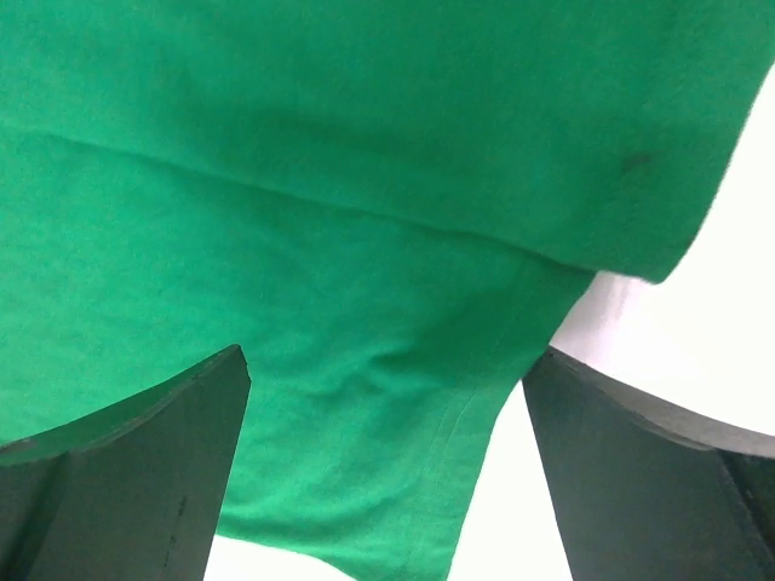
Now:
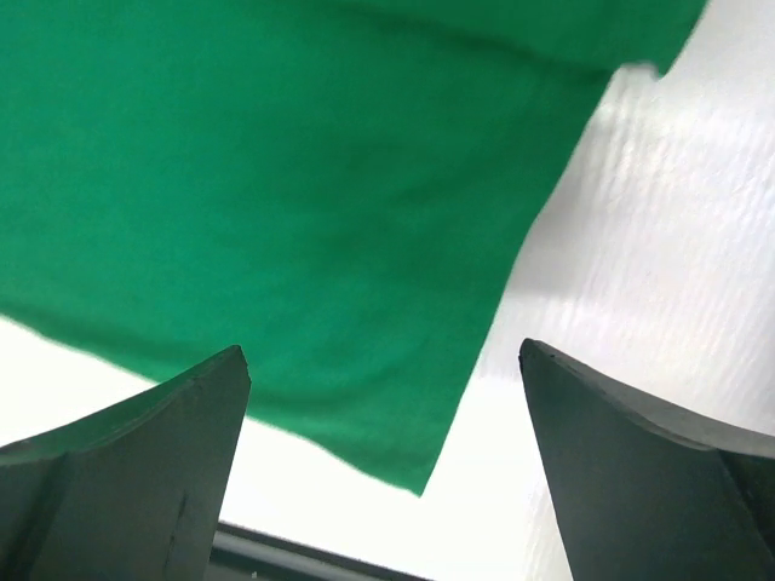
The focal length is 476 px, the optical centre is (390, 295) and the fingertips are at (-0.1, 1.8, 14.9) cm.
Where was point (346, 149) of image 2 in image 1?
[321, 319]
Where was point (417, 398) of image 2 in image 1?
[419, 525]
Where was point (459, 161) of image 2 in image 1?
[440, 328]
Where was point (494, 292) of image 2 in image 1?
[483, 438]
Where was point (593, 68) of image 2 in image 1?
[578, 267]
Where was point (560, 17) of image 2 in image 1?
[538, 218]
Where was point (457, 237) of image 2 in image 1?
[440, 394]
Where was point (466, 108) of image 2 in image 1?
[444, 283]
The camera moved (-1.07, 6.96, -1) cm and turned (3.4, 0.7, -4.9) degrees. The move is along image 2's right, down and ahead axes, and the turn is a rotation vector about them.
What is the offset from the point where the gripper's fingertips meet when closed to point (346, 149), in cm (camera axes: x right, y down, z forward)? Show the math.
Same point in image 1: (321, 319)
Lens distortion: small
With the camera's turn undone = (321, 319) rotated by (-3.4, -0.7, 4.9) degrees = (312, 341)
Parallax in y = 341 − 149 = 192 px
Pixels from centre = 341 − 295 = 46 px
Depth = (focal length × move down − pixels from centre × move ahead) ÷ parallax = (476 × 6.96 − 46 × (-1)) ÷ 192 = (3312.96 − (-46)) ÷ 192 = 3358.96 ÷ 192 = 17.5 cm
Right of the camera = (x − centre x) × depth ÷ focal length = (346 − 390) × 17.5 ÷ 476 = -1.6 cm
Down from the camera = (y − centre y) × depth ÷ focal length = (149 − 295) × 17.5 ÷ 476 = -5.4 cm
From the fingertips = (right, down, depth) − fingertips = (-1.6, -5.4, 17.5) − (-0.1, 1.8, 14.9) = (-1.5, -7.2, 2.6) cm
Between the fingers? no
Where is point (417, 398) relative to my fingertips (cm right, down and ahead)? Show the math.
Same point in image 1: (419, 525)
Lens distortion: small
With the camera's turn undone = (419, 525) rotated by (-3.4, -0.7, 4.9) degrees = (392, 562)
Parallax in y = 562 − 398 = 164 px
Pixels from centre = 562 − 295 = 267 px
Depth = (focal length × move down − pixels from centre × move ahead) ÷ parallax = (476 × 6.96 − 267 × (-1)) ÷ 164 = (3312.96 − (-267)) ÷ 164 = 3579.96 ÷ 164 = 21.8 cm
Right of the camera = (x − centre x) × depth ÷ focal length = (417 − 390) × 21.8 ÷ 476 = 1.2 cm
Down from the camera = (y − centre y) × depth ÷ focal length = (398 − 295) × 21.8 ÷ 476 = 4.7 cm
From the fingertips = (right, down, depth) − fingertips = (1.2, 4.7, 21.8) − (-0.1, 1.8, 14.9) = (1.3, 2.9, 6.9) cm
Between the fingers? no
